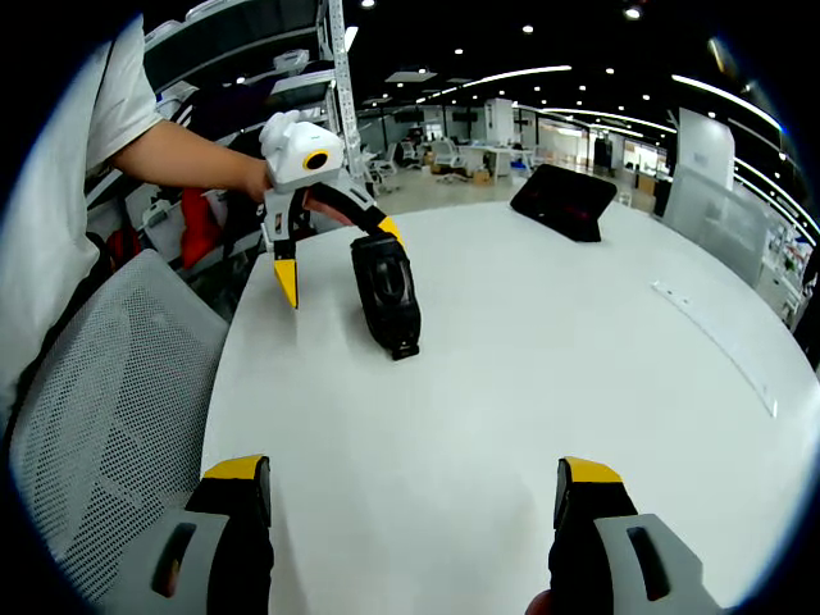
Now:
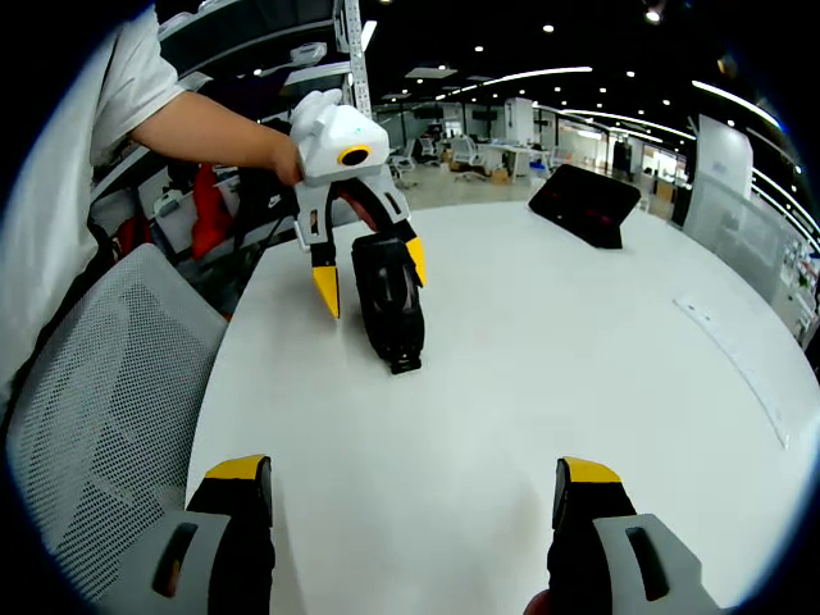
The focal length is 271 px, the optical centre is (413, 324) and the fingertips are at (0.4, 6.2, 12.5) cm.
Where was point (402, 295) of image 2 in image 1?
[401, 289]
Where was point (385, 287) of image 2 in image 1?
[385, 282]
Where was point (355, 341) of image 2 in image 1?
[355, 334]
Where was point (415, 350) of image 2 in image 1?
[413, 338]
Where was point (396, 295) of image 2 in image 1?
[395, 289]
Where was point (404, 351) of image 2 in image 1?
[403, 339]
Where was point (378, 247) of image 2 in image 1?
[376, 247]
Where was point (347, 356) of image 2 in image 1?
[349, 348]
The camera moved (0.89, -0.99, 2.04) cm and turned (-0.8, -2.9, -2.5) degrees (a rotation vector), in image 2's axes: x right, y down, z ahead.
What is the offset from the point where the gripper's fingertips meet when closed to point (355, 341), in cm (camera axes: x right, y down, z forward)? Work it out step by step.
Match in image 1: (355, 334)
Lens distortion: small
Without the rotation = (355, 334) rotated by (0.8, 2.9, 2.5) degrees = (369, 328)
Disparity in x = 369 - 355 = 14 px
Pixels from centre = 369 - 413 = -44 px
Depth = (focal length · move right - pixels from centre · move ahead) / disparity = (271 · 0.89 - (-44) · 2.04) / 14 = (241.19 - (-89.76)) / 14 = 330.95 / 14 = 23.6 cm
Right of the camera = (x - centre x) · depth / focal length = (355 - 413) · 23.6 / 271 = -5.1 cm
Down from the camera = (y - centre y) · depth / focal length = (341 - 324) · 23.6 / 271 = 1.5 cm
Offset = (right, down, depth) - fingertips = (-5.1, 1.5, 23.6) - (0.4, 6.2, 12.5) = (-5.5, -4.7, 11.1) cm
If I closed now, would that point be between the fingertips? no
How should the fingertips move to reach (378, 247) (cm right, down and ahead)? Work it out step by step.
Match in image 1: (376, 247)
Lens distortion: small
Without the rotation = (376, 247) rotated by (0.8, 2.9, 2.5) degrees = (393, 242)
Disparity in x = 393 - 378 = 15 px
Pixels from centre = 393 - 413 = -20 px
Depth = (focal length · move right - pixels from centre · move ahead) / disparity = (271 · 0.89 - (-20) · 2.04) / 15 = (241.19 - (-40.8)) / 15 = 281.99 / 15 = 18.8 cm
Right of the camera ≈ -2.5 cm
Down from the camera ≈ -5.5 cm
Offset = (right, down, depth) - fingertips = (-2.5, -5.5, 18.8) - (0.4, 6.2, 12.5) = (-2.9, -11.7, 6.3) cm
If I closed now, would that point be between the fingertips? no
